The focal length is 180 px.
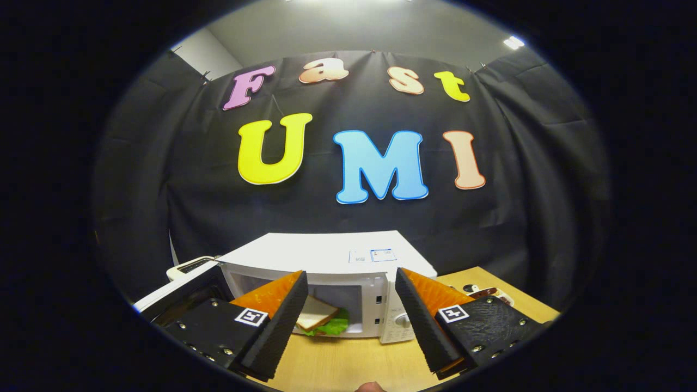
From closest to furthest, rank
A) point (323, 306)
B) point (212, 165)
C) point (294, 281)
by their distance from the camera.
point (294, 281) → point (323, 306) → point (212, 165)

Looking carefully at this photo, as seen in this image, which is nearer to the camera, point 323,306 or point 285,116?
point 323,306

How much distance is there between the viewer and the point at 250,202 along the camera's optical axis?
0.593 meters

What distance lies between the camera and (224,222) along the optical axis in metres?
0.587

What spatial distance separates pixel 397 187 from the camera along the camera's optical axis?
0.612 metres

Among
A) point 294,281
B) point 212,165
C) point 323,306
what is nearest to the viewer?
point 294,281

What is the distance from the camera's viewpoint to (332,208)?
60.1cm

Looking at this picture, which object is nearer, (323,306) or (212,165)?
(323,306)

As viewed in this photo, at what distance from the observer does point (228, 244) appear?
58.4 centimetres

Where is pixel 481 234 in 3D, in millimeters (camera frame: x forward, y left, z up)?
(593, -578, -175)

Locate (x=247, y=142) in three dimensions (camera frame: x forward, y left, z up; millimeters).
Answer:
(592, 426, 265)

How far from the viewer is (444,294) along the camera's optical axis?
0.293 ft

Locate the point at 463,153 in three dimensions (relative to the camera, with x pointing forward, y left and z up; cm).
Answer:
(62.3, -49.7, 22.8)

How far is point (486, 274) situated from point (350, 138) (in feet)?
2.675

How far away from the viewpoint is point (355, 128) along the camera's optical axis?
2.023ft

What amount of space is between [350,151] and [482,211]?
63.1 cm

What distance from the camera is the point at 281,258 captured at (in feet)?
1.003

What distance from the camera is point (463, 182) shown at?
615 mm

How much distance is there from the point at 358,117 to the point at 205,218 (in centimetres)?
82.6

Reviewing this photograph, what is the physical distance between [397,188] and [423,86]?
63.5cm

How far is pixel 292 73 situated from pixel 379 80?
0.441 metres

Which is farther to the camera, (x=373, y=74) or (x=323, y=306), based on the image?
(x=373, y=74)

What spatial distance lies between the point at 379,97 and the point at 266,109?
499mm
